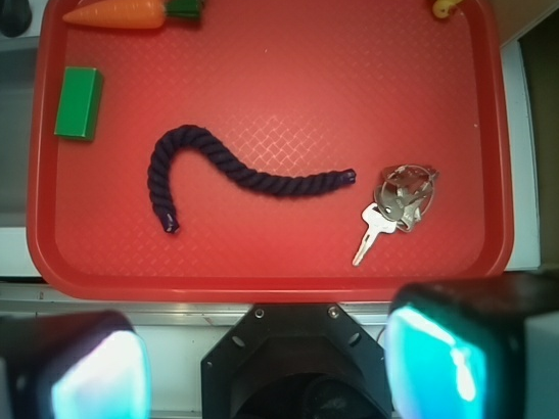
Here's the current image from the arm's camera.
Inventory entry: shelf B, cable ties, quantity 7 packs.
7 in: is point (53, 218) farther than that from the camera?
Yes.
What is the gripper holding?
The gripper isn't holding anything.
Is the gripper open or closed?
It is open.
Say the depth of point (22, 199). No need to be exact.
Around 11 in.
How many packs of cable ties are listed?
The entry lists 7 packs of cable ties.
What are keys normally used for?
Keys are normally used to open and close locks.
